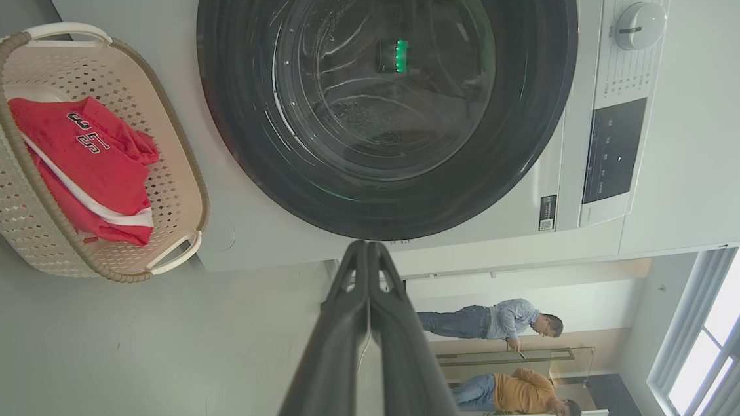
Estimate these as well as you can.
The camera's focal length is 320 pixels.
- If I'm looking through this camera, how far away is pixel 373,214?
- roughly 499 mm
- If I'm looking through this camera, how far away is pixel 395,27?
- roughly 451 mm
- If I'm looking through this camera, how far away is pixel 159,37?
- roughly 416 mm
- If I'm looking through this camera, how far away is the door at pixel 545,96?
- roughly 417 mm
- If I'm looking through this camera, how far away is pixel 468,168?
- roughly 471 mm
